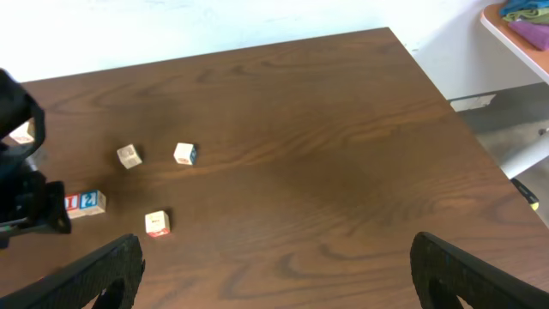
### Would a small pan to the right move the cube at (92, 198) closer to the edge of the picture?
Yes

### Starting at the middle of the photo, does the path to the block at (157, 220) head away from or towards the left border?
Towards

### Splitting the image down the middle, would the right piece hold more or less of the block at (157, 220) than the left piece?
Less

